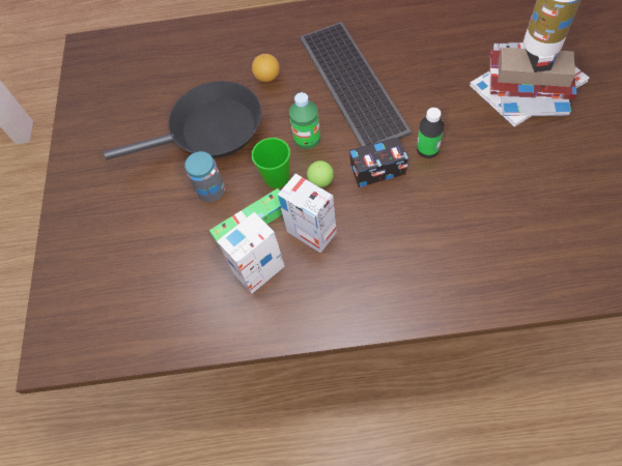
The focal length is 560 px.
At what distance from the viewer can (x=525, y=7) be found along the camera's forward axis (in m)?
1.58

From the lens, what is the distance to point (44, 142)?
2.56m

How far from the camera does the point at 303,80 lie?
1.52 metres

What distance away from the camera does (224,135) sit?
4.772ft

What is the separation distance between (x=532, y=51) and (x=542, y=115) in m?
0.16

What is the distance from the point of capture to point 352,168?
4.433 feet

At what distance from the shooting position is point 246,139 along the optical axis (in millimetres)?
1442

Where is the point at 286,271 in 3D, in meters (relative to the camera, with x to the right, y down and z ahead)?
(-0.055, 0.087, 1.263)

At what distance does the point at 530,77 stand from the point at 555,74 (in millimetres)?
56

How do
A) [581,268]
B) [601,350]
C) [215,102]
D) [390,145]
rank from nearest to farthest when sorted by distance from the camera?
[581,268] < [390,145] < [215,102] < [601,350]

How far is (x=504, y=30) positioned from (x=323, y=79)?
1.706 feet

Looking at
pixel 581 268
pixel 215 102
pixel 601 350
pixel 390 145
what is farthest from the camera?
pixel 601 350

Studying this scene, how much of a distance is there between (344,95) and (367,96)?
59mm

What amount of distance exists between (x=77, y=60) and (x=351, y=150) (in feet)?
2.91

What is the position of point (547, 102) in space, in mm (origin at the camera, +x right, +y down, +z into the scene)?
(586, -324, 1391)

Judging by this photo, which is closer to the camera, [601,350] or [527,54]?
[527,54]

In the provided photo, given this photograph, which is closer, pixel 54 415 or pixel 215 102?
pixel 215 102

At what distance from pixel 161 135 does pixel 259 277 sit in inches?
20.50

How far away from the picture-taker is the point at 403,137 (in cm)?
140.6

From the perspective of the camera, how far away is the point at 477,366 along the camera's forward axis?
193.1 centimetres

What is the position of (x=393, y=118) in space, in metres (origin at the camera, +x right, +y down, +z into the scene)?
(0.207, -0.288, 1.417)

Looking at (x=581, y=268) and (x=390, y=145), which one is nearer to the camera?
(x=581, y=268)

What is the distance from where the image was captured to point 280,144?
1.32 m
